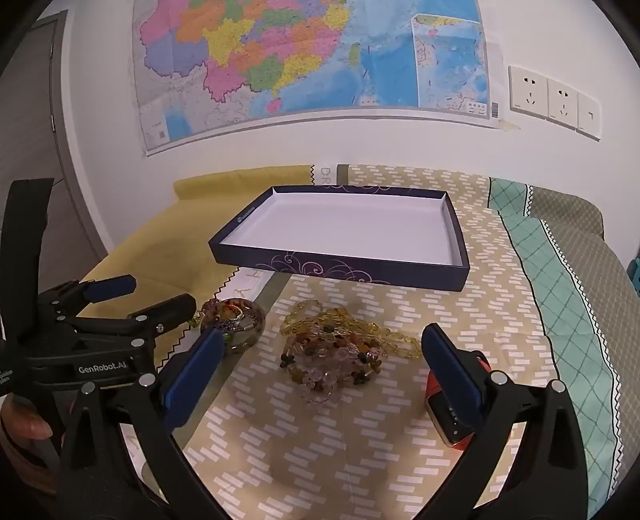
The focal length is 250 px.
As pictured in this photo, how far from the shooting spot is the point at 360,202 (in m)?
0.382

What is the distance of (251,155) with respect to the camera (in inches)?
19.92

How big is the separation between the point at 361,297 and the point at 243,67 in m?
0.502

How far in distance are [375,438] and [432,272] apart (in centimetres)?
15.2

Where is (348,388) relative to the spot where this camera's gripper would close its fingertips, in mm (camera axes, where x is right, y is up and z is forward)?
(18, -57, 29)

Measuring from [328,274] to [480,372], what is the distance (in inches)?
7.68

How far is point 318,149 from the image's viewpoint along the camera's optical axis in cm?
45.5

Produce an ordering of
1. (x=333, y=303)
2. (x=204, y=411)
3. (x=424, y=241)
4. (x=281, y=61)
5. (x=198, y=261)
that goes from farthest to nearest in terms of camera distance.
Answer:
(x=281, y=61), (x=198, y=261), (x=424, y=241), (x=333, y=303), (x=204, y=411)

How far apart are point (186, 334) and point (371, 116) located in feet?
1.436

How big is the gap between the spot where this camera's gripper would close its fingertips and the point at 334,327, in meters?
0.049

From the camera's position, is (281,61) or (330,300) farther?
(281,61)

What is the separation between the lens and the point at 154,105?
0.484 metres

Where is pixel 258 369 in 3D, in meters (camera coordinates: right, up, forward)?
(-0.051, -0.089, 0.178)

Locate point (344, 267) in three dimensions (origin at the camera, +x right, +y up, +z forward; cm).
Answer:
(2.2, -1.0, 24.2)

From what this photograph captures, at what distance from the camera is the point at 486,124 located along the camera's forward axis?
12.49 inches

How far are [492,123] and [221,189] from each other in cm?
60.0

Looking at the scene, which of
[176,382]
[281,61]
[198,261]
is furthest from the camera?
[281,61]

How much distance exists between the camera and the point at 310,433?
5.18 inches

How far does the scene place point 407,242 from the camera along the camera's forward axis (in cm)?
29.2

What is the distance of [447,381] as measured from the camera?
0.077 meters

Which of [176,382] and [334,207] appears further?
[334,207]

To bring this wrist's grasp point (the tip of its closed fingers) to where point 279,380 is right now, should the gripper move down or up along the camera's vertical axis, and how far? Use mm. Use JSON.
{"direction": "down", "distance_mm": 57}

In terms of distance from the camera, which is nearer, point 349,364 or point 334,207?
point 349,364

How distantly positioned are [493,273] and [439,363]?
204 millimetres

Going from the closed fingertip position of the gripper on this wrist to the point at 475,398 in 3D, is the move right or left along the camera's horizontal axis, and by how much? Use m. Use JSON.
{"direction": "right", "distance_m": 0.048}

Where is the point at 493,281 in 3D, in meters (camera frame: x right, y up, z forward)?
(0.185, -0.026, 0.219)

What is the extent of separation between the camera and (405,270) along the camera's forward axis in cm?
22.1
